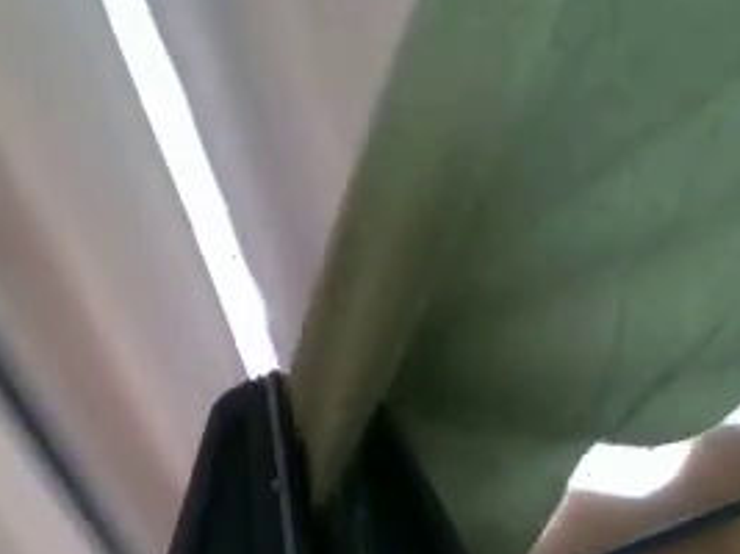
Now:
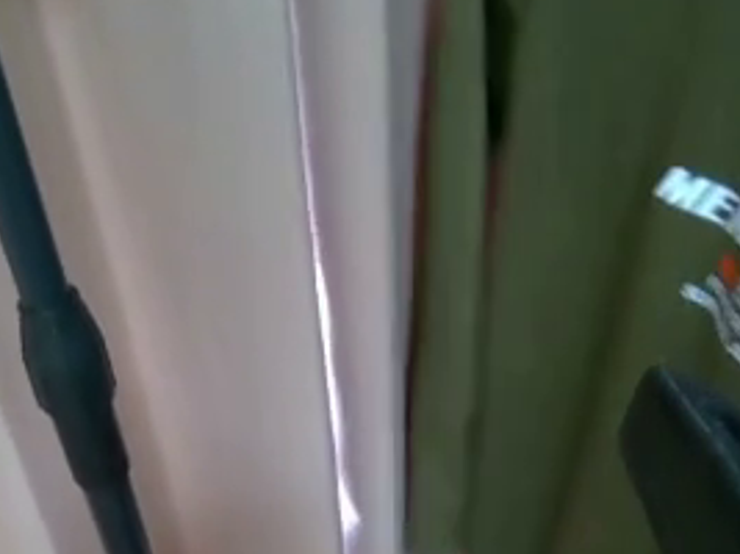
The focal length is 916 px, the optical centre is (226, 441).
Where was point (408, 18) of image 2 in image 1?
out of view
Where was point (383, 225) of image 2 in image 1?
[192, 8]
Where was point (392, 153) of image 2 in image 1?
out of view
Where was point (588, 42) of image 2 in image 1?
out of view
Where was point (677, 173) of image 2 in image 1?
out of view
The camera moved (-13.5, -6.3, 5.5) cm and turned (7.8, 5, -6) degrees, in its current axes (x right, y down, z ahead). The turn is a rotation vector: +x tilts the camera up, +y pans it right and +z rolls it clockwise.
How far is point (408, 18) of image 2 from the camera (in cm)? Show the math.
In image 1: out of view, so can't triangulate
Estimated depth ≈ 45.6 cm
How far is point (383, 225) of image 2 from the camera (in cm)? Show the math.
In image 1: (192, 8)
Lens distortion: small
Without the rotation = (192, 8) rotated by (-7.8, -5, 6) degrees = (153, 145)
Shift in x = 153 - 383 = -230 px
Pixels from centre = 153 - 226 = -73 px
Depth = (focal length · move right - pixels from centre · move ahead) / shift = (916 · (-13.5) - (-73) · 5.5) / (-230) = (-12366 - (-401.5)) / (-230) = -11964.5 / (-230) = 52.0 cm
